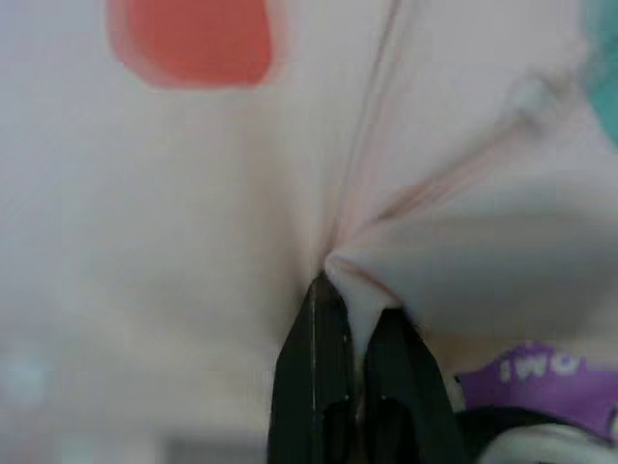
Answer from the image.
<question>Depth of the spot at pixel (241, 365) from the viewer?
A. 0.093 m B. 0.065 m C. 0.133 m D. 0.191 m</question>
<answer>A. 0.093 m</answer>
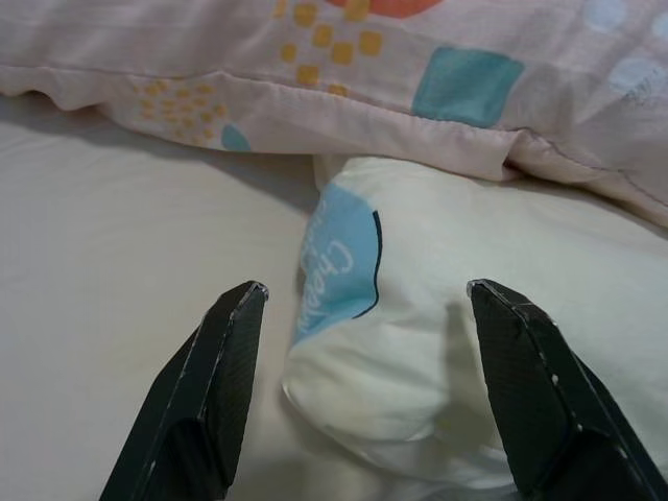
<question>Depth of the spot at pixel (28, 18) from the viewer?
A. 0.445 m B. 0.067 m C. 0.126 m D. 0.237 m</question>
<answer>D. 0.237 m</answer>
